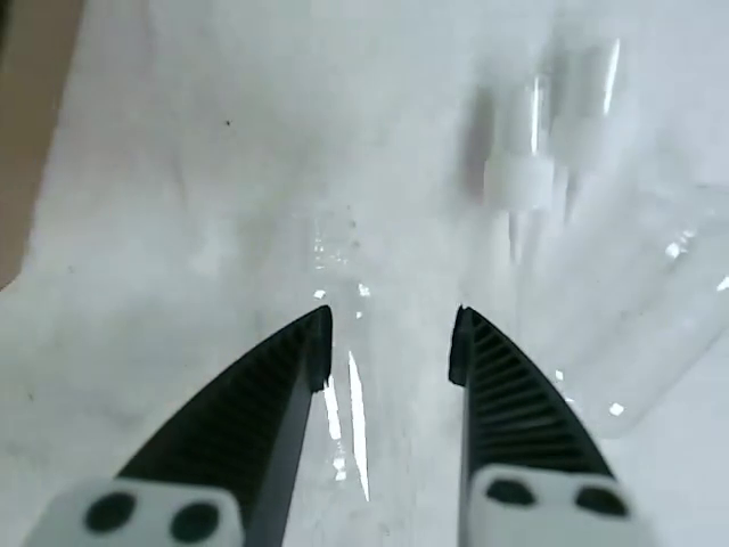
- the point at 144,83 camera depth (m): 0.16
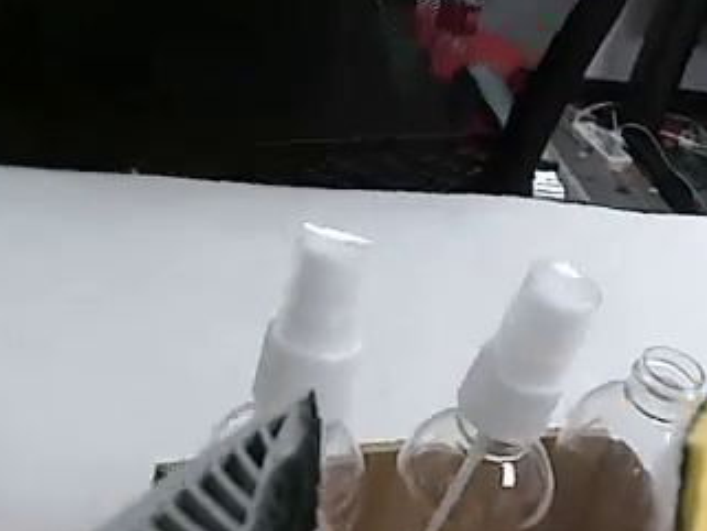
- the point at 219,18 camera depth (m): 0.66
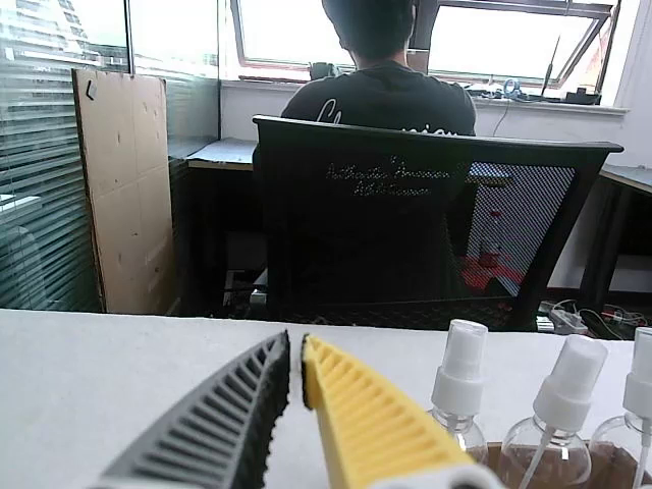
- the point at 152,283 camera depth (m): 1.31
